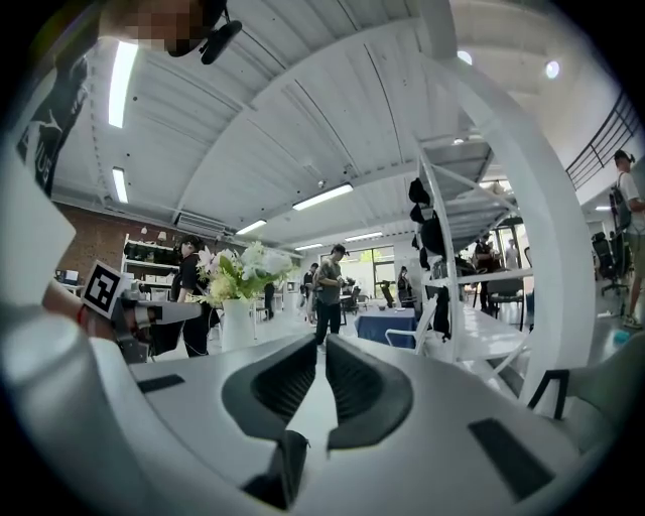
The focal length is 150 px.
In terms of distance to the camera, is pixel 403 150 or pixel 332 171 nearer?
pixel 403 150

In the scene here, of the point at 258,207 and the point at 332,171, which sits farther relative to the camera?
the point at 258,207

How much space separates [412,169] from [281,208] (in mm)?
2842

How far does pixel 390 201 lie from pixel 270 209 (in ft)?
9.579

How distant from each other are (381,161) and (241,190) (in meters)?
2.713

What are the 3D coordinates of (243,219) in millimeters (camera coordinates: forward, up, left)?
(3938, 1134, 2333)

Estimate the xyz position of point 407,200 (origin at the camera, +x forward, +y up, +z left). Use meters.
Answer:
(3.203, 1.398, -1.951)

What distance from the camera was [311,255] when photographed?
535.6cm

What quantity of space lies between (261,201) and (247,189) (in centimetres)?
46.9

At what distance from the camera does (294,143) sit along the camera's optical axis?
179.1cm

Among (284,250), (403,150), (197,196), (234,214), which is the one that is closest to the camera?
(403,150)

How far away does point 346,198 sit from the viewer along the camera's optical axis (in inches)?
126.33

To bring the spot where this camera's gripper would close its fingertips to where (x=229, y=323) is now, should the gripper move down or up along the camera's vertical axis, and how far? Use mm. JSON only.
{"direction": "down", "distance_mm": 105}

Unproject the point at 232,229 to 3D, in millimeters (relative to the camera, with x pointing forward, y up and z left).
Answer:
(4279, 933, 2920)

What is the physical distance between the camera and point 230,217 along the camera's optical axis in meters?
3.738

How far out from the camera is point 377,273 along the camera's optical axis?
4962mm

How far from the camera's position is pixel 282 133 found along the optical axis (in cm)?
160.8

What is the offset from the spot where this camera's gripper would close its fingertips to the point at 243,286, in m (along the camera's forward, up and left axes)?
(0.207, -0.010, 0.177)

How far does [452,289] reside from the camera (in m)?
0.599

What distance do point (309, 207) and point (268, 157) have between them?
166.7cm

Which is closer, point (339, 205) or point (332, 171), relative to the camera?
point (332, 171)

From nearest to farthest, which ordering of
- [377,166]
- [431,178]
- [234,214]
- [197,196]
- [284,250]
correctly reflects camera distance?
[431,178]
[377,166]
[197,196]
[234,214]
[284,250]

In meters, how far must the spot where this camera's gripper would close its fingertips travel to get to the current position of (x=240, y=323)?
0.320

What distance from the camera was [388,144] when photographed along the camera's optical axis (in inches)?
70.39

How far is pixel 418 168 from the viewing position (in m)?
0.922

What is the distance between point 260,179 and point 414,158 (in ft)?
8.869

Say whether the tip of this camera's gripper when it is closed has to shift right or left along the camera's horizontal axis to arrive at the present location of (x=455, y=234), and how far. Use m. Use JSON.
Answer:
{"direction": "right", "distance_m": 1.267}
